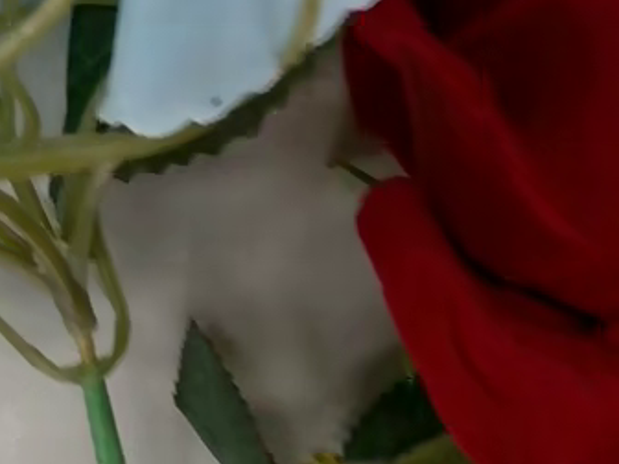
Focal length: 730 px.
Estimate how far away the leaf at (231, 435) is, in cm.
15.9
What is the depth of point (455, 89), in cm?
8.0
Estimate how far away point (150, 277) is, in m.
0.143
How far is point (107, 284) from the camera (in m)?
0.142
